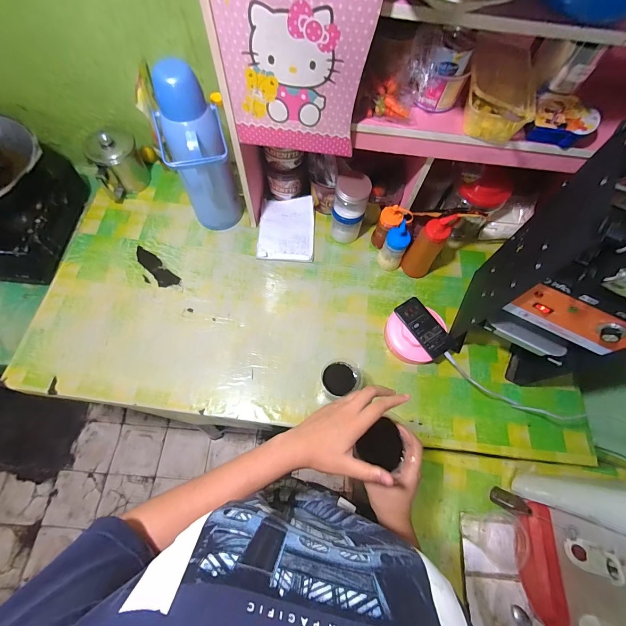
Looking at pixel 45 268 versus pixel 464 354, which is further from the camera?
pixel 45 268

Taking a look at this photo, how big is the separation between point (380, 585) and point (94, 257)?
0.988 meters

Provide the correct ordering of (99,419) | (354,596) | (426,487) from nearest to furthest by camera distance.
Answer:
(354,596) < (426,487) < (99,419)

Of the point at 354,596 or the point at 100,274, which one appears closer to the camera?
the point at 354,596

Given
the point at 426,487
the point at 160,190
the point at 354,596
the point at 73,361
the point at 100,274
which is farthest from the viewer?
the point at 160,190

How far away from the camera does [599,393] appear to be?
0.783 metres

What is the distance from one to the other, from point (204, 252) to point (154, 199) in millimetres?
266

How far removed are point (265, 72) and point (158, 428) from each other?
1.430 meters

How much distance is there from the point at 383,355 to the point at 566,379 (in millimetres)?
510

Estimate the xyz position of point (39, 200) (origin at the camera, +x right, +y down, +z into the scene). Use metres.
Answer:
(-0.763, -0.313, 0.849)

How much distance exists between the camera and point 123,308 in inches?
31.48

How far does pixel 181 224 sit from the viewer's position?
910mm

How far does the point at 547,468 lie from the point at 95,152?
138.9 cm

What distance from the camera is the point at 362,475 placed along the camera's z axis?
1.094 feet

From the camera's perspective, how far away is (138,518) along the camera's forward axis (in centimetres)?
32.9

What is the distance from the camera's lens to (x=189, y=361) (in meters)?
0.747

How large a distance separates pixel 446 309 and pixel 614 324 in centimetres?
36.7

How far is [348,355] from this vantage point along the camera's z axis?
0.754 metres

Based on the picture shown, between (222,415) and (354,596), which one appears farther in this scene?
(222,415)

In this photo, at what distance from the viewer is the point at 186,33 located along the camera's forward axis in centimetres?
74.2

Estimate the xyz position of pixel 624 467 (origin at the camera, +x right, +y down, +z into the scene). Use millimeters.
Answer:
(732, 362, 697)

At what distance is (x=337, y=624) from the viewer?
0.616 feet

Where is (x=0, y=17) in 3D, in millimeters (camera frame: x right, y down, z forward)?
(-788, -745, 778)
